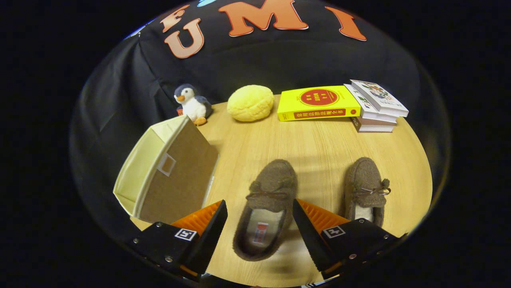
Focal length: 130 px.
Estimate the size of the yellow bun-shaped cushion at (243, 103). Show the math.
Real span ≈ 15.1 cm
Opposite edges: (227, 103), (274, 103)
Apparent span = 274 − 227 = 47 px
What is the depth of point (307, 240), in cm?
7.8
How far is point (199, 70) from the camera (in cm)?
57.7
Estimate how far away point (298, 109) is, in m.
0.373
